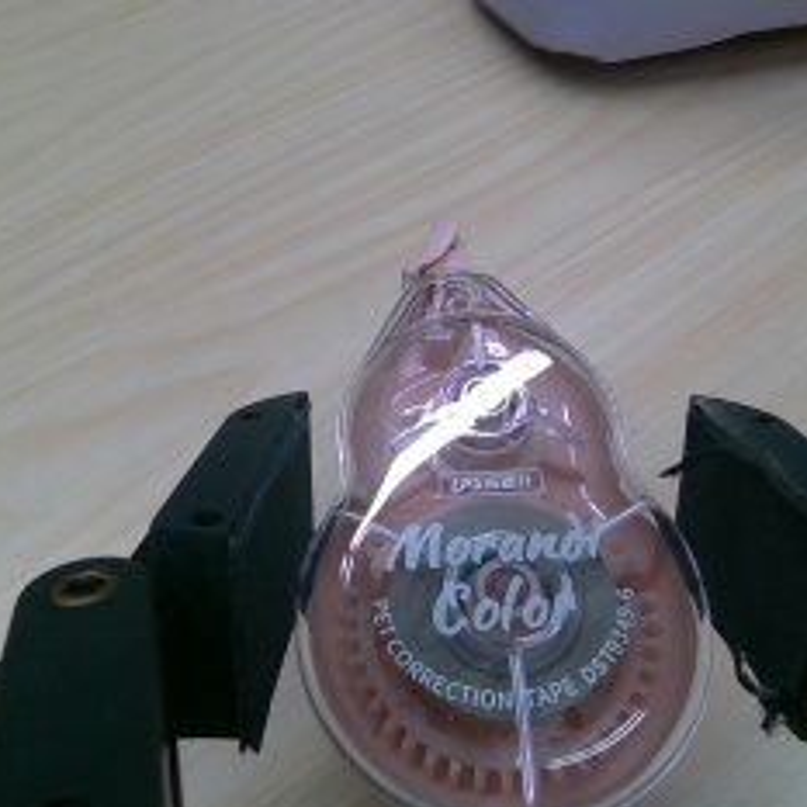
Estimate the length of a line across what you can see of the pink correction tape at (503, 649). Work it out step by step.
Real size ≈ 4.1 cm
Opposite edges: (300, 641), (625, 469)
Size in the image = √((625 − 300)² + (641 − 469)²) = 368 px
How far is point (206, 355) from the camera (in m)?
0.175
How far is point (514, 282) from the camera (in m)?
0.187
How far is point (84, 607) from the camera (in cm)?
6.5
